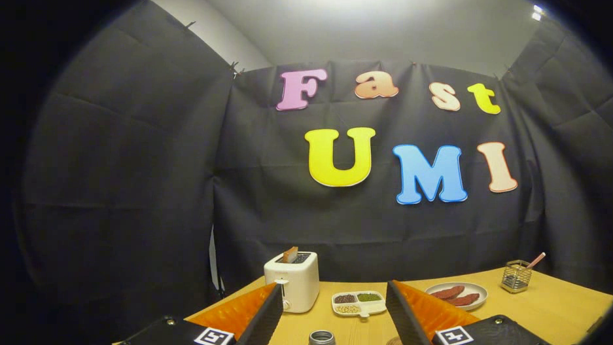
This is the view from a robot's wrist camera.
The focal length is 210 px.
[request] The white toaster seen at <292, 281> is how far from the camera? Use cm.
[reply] 45.8cm
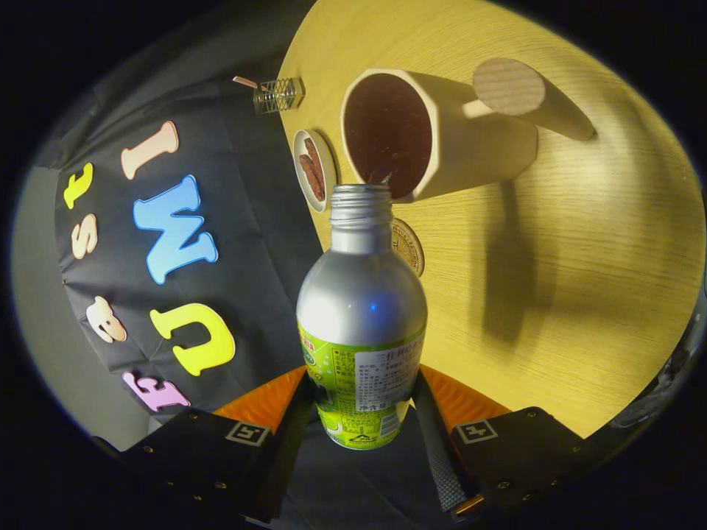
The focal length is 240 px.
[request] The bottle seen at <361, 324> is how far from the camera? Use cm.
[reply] 8.6cm
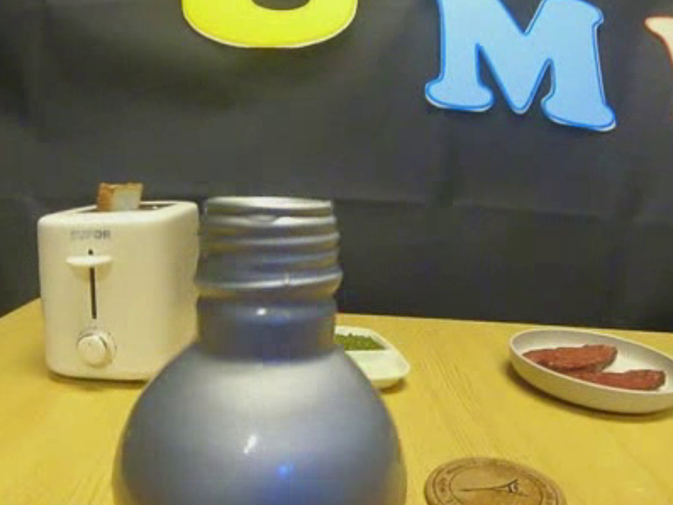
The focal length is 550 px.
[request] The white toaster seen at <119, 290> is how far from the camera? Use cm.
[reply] 42.4cm
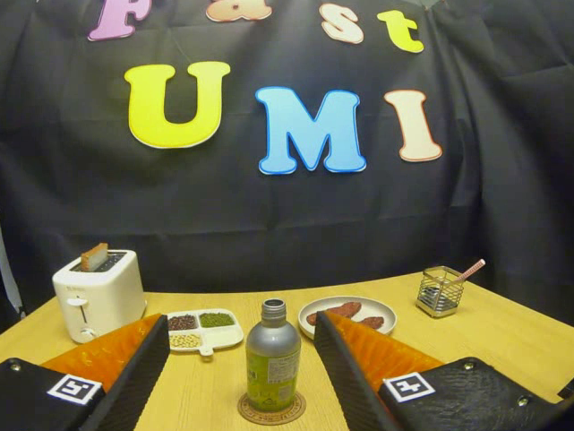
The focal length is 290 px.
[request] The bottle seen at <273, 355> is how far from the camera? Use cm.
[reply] 26.1cm
